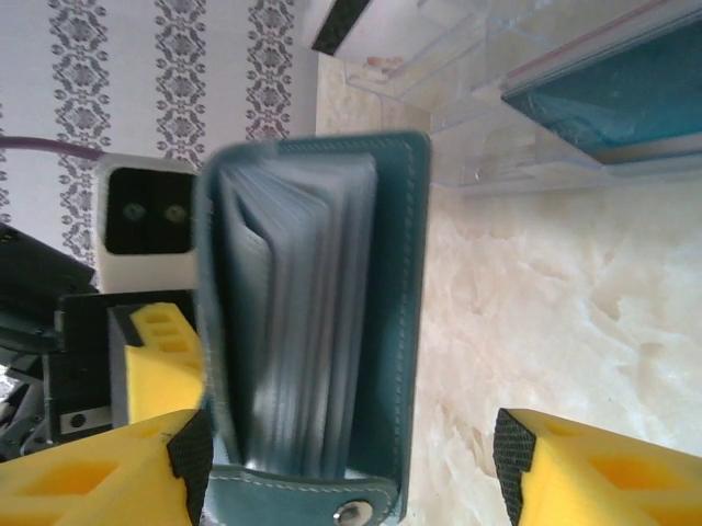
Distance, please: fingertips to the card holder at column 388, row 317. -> approx. 2.6 cm
